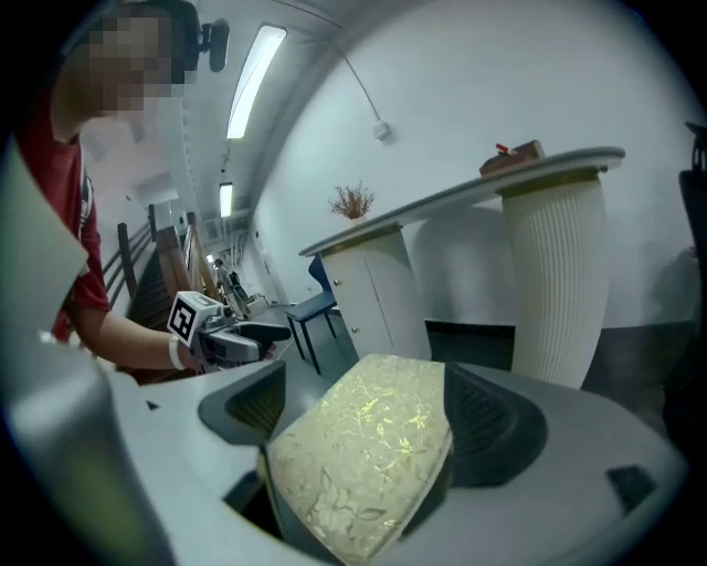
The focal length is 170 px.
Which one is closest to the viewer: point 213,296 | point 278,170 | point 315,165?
point 315,165

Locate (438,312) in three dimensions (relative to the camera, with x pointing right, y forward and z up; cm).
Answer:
(49.9, 99.2, -20.1)

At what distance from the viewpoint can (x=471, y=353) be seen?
0.754m

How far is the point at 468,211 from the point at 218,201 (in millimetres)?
4098

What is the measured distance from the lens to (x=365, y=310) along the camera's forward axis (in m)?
0.651

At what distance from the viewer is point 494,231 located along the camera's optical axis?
0.626 m

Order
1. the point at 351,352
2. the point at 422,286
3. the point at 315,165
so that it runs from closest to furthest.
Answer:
1. the point at 422,286
2. the point at 351,352
3. the point at 315,165

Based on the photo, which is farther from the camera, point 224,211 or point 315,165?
point 224,211

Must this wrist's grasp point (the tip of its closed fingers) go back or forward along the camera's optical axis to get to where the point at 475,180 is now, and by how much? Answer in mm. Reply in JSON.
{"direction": "forward", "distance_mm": 149}

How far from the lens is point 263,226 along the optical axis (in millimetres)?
2914

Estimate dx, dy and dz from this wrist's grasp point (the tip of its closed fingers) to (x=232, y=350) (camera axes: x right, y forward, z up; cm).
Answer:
(-16.1, 7.3, -4.0)

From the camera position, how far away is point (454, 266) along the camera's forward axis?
82.7 centimetres

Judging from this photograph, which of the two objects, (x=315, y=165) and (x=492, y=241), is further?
(x=315, y=165)

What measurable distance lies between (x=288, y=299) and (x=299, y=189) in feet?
7.435

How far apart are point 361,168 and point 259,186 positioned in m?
2.499

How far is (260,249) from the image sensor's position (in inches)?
143.32

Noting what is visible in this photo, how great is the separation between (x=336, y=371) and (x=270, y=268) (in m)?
3.232

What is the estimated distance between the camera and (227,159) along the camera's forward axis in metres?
1.722

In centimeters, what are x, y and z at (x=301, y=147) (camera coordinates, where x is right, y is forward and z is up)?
(-58.3, 135.3, 133.0)

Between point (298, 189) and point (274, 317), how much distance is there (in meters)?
2.406

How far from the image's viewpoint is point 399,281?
25.69 inches

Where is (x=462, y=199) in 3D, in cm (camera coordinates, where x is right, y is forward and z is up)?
(24.5, 33.7, 19.4)

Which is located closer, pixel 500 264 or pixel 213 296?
pixel 500 264

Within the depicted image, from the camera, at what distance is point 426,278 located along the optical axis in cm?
97.1

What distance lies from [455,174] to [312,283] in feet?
6.372

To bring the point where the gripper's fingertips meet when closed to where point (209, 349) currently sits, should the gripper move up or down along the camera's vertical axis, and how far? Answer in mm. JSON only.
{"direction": "down", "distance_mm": 47}

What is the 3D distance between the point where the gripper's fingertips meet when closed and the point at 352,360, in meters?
1.079
